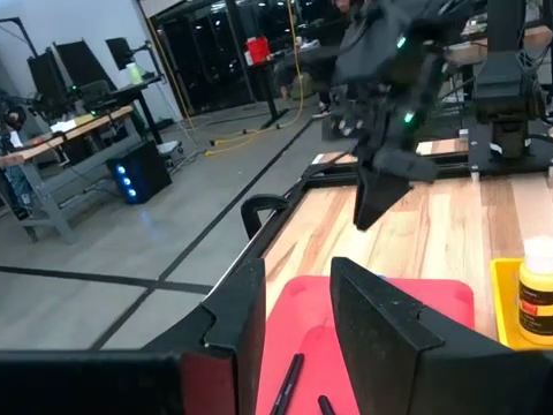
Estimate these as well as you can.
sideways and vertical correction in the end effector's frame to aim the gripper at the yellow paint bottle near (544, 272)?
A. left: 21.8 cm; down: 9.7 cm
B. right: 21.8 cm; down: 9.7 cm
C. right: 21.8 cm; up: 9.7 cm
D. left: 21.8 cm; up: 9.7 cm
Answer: B
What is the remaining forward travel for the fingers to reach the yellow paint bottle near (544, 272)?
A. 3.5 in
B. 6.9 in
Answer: B
